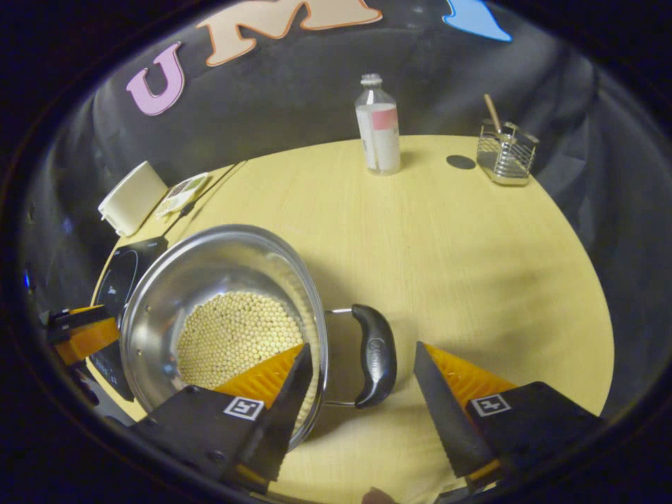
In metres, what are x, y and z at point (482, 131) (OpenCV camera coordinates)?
(0.232, -0.231, 0.261)

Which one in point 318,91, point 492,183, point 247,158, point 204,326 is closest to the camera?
point 204,326

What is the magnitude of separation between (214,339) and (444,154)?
0.50 m

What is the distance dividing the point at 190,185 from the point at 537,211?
0.76m

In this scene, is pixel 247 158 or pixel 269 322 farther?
pixel 247 158

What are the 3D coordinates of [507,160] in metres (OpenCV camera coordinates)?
(0.246, -0.158, 0.234)

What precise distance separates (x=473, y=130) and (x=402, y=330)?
1.683ft

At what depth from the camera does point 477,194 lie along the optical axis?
0.900 feet

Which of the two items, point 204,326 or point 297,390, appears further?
point 204,326

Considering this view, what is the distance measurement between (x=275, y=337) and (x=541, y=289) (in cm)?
29.7

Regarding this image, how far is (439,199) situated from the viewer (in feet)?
0.93

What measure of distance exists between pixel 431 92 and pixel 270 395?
55.6cm

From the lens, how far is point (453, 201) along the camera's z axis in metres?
0.28

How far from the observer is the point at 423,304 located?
201 millimetres

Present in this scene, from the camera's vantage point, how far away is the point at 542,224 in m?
0.21

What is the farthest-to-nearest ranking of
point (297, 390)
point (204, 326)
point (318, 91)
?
point (318, 91), point (204, 326), point (297, 390)

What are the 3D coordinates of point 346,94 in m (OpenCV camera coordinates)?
(0.009, -0.370, 0.359)

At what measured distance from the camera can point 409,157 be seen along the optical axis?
0.37 metres

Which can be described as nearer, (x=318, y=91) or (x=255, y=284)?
(x=255, y=284)

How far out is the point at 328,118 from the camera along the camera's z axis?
0.42 m

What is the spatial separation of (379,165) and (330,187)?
0.09 meters

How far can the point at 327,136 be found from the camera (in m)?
0.46

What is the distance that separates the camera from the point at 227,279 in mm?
253
